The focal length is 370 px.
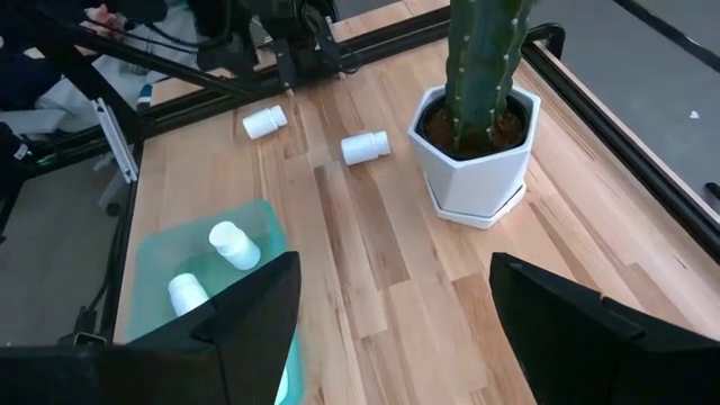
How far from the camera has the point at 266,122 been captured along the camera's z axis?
0.63m

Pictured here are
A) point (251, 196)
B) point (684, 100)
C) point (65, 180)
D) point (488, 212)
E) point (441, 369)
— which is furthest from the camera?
point (65, 180)

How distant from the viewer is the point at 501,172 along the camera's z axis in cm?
37.9

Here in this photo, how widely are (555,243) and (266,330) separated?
1.450 ft

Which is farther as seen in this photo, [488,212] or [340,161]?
[340,161]

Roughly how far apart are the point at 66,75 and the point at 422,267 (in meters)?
0.65

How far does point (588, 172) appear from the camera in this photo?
0.48 meters

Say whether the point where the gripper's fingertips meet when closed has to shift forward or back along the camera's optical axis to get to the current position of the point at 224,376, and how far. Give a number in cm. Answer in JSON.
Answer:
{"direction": "back", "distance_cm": 4.9}

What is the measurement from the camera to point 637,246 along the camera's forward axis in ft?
1.37

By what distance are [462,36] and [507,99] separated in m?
0.14

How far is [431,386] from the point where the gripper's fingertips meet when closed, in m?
0.33

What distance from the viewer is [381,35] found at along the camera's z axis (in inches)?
28.95

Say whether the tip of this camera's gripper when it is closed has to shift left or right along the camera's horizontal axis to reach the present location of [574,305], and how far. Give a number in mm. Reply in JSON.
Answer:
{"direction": "right", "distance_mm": 30}

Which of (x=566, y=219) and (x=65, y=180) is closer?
(x=566, y=219)

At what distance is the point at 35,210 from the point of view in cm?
200.1

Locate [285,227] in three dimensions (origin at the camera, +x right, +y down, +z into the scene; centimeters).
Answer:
(-11.9, 3.6, 53.4)

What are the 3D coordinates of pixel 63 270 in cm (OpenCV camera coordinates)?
(-144.6, 32.2, 171.5)

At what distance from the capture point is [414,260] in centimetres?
46.5

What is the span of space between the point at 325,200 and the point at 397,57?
0.34m

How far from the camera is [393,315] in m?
0.43

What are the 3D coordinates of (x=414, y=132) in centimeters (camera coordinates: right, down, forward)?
(5.3, -7.9, 40.4)

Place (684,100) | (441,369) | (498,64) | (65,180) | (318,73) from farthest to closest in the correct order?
1. (65,180)
2. (684,100)
3. (318,73)
4. (441,369)
5. (498,64)

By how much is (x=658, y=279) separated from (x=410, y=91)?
0.45 metres

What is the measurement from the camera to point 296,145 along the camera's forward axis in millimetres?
627

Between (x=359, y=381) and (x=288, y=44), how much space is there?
0.57 meters

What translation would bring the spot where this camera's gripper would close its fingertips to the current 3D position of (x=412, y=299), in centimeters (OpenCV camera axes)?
(4.5, 9.8, 32.9)

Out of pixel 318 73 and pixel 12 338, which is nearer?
pixel 318 73
